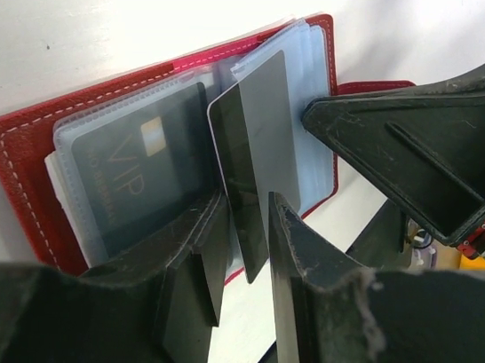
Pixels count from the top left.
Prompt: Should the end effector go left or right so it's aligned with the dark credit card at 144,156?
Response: left

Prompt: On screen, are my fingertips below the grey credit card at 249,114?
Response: yes

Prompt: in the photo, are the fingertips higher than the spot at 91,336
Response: yes

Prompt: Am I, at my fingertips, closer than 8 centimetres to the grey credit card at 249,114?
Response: yes

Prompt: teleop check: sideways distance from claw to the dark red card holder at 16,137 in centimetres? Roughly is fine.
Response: 5 centimetres to the left

